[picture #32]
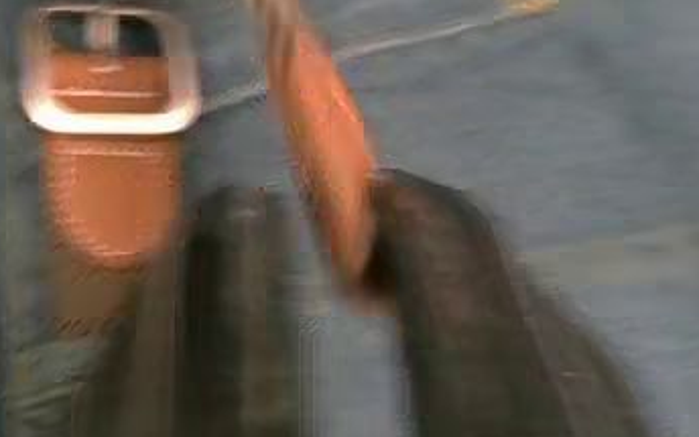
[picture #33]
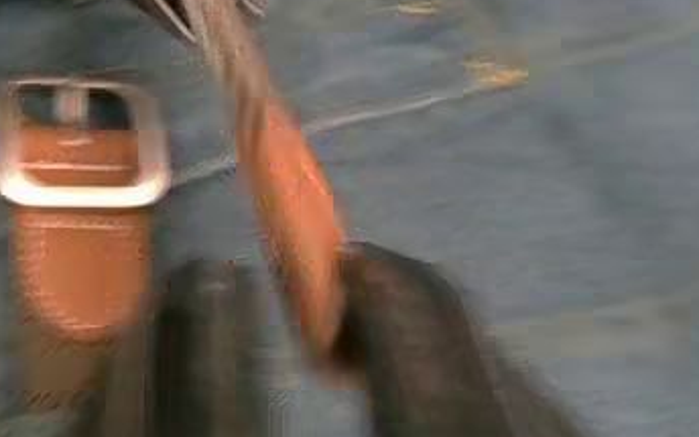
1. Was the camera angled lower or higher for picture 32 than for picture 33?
Lower.
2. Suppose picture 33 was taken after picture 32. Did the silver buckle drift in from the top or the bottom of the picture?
The top.
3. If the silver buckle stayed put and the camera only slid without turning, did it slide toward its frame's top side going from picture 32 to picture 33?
Yes.
